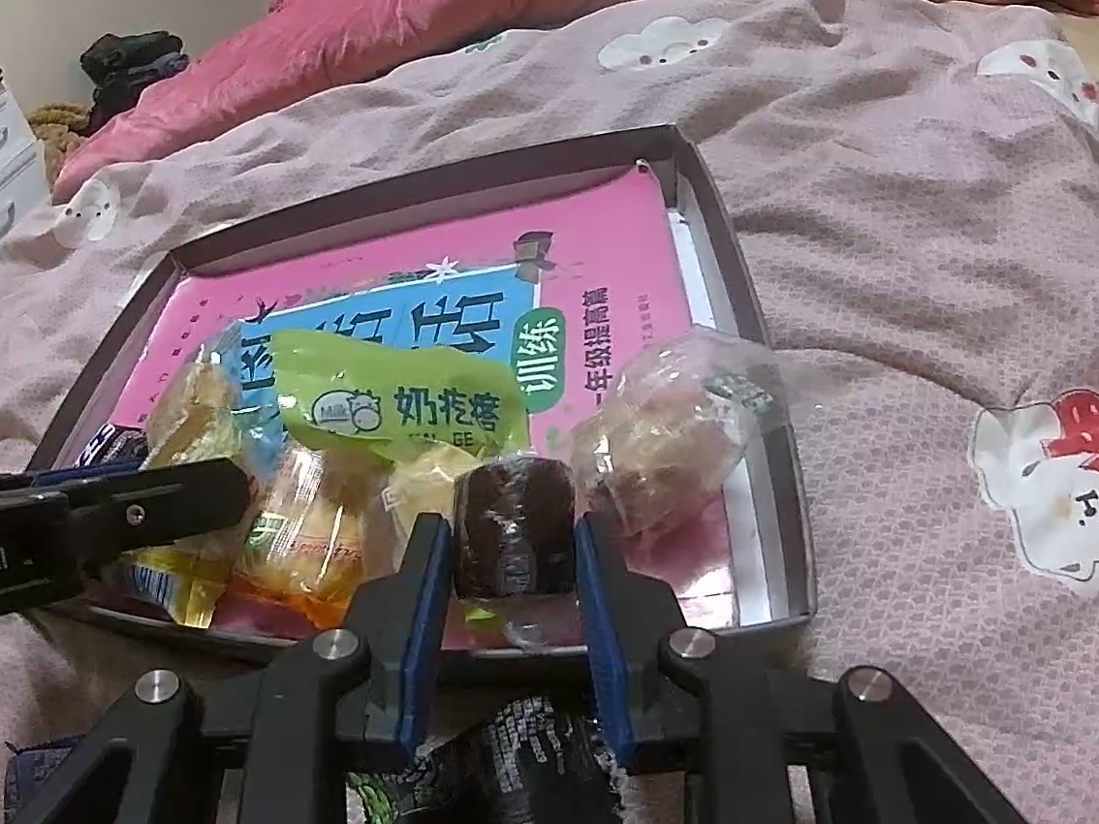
The true width of the green milk-puff packet located at (385, 400) is 0.030 m.
The green milk-puff packet located at (385, 400) and the black pea packet located at (509, 816) are 0.104 m apart.
